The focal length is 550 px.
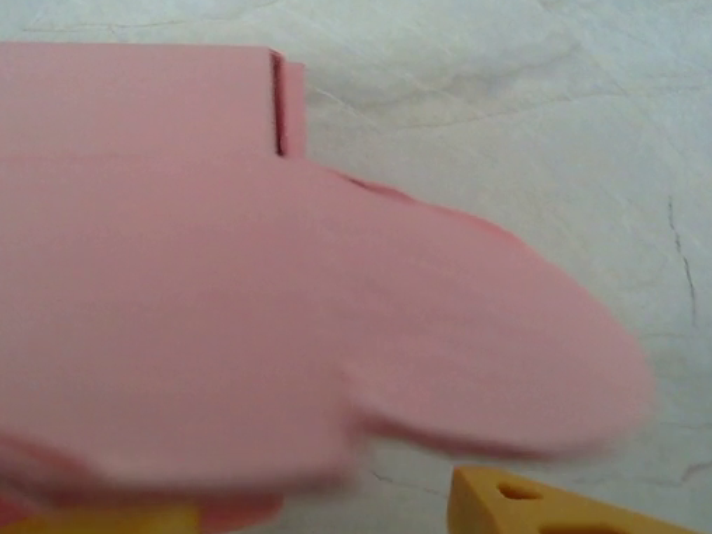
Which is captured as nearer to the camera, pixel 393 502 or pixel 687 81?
pixel 393 502

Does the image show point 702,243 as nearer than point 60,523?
No

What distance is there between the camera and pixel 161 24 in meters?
0.19

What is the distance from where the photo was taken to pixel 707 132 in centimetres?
20.7

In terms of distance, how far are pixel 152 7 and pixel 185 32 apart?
0.055 ft

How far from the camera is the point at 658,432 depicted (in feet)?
0.53

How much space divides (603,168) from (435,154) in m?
0.06

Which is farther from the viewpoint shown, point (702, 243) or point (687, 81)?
point (687, 81)

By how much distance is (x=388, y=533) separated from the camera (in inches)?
5.52

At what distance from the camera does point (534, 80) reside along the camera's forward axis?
205 mm

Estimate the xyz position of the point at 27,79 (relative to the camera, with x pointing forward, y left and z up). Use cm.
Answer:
(12.9, 8.0, 4.6)

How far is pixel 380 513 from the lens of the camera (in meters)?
0.14

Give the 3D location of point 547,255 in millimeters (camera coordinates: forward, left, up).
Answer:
(178, -60, 3)

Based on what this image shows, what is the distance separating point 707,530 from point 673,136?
0.423 ft

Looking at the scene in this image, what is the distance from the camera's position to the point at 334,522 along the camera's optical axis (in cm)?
13.9

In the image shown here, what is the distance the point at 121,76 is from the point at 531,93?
14.0cm

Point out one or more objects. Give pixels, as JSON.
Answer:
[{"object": "box", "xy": [220, 318]}]

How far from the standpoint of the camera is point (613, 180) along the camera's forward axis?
19.3cm
